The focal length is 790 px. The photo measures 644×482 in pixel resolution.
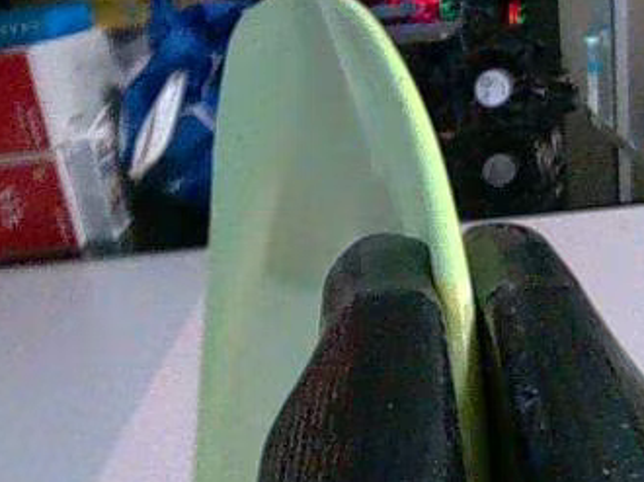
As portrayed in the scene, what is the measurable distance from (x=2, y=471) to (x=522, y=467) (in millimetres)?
458

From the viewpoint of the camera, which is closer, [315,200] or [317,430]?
[317,430]

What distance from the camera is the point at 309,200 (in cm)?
17.7

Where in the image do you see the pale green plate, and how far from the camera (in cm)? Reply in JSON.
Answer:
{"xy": [317, 229], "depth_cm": 17.6}

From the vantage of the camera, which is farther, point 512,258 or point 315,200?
point 315,200

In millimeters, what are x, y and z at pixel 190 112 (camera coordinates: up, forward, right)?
(136, 835, -137)

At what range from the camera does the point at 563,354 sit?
0.066 meters

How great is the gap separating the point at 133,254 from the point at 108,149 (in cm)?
11.5

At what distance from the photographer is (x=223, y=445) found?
221 millimetres

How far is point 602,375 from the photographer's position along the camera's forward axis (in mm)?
64

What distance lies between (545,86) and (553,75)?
0.051m

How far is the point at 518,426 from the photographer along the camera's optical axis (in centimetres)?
6.3

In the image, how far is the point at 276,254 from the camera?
0.195 metres

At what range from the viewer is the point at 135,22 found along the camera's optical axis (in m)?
0.941

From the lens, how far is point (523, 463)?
0.061 meters

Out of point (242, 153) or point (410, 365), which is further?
point (242, 153)

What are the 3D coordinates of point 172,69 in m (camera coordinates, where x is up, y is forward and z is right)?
(0.184, 0.847, -0.158)

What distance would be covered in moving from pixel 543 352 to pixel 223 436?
0.167 m
